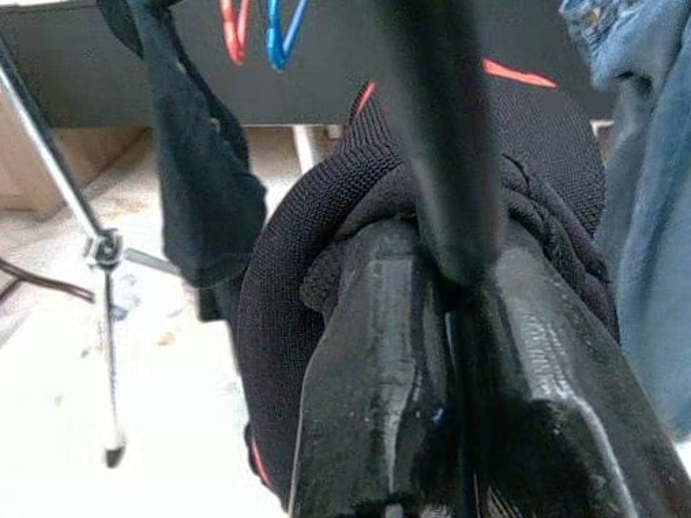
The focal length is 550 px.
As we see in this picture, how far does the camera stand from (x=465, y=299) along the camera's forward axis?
66mm

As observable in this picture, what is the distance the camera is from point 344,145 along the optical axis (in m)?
0.108

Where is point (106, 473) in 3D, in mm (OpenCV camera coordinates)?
(-389, 352, 908)

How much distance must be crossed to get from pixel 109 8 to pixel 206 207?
23.0 centimetres

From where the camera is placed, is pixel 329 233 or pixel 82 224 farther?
pixel 82 224

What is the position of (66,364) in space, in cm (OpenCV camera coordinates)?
(-55.8, 21.2, 111.6)

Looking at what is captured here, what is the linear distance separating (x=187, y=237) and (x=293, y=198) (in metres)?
0.509

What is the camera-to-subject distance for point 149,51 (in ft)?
1.860

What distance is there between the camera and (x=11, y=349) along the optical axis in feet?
3.873

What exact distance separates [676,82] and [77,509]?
0.970 metres

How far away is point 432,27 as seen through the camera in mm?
62

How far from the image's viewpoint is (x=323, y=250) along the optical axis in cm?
10.1

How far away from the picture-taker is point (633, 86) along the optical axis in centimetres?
51.5

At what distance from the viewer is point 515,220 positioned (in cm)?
9.0

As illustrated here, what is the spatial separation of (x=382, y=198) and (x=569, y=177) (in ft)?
0.182

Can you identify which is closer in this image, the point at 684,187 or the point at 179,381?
the point at 684,187

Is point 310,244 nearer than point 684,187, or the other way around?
point 310,244
